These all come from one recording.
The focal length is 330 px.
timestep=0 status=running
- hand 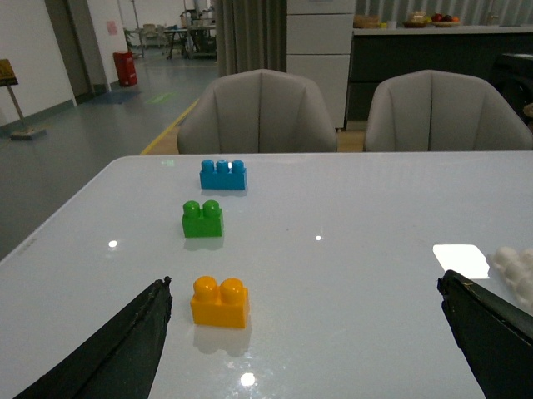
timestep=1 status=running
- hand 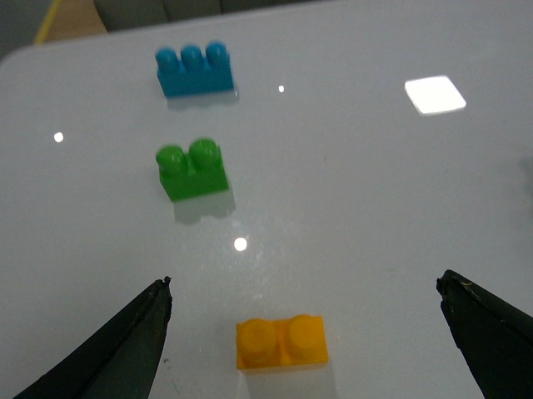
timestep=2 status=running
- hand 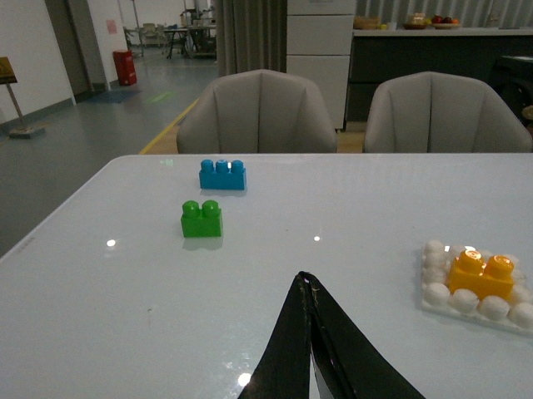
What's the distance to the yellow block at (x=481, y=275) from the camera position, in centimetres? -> 39.8cm
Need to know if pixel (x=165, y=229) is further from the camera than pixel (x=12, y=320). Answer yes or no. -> yes
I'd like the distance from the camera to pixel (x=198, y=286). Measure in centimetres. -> 45.9cm
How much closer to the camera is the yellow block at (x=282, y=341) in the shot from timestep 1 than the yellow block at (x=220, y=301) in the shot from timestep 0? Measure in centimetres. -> 15.8cm
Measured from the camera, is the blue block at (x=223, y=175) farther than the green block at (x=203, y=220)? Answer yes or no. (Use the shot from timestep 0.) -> yes
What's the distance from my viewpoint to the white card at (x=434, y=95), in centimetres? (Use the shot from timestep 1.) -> 42.4cm
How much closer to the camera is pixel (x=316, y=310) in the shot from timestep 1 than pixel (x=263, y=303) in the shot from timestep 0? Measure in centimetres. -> 15.0cm
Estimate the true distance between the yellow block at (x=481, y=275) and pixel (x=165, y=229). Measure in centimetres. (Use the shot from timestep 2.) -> 47.7cm
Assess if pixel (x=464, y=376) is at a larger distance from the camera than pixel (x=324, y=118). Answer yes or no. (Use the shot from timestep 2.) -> no
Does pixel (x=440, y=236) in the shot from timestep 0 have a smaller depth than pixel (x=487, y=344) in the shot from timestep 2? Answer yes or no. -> no
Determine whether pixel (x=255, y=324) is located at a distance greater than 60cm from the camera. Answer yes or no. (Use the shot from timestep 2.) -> no
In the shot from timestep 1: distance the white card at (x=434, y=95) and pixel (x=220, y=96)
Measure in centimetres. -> 27.8cm
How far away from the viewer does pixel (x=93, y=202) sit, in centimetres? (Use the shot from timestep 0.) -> 68.1cm
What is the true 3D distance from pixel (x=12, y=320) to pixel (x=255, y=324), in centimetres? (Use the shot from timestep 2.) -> 31.0cm
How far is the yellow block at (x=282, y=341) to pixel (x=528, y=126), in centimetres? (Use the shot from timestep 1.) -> 38.2cm
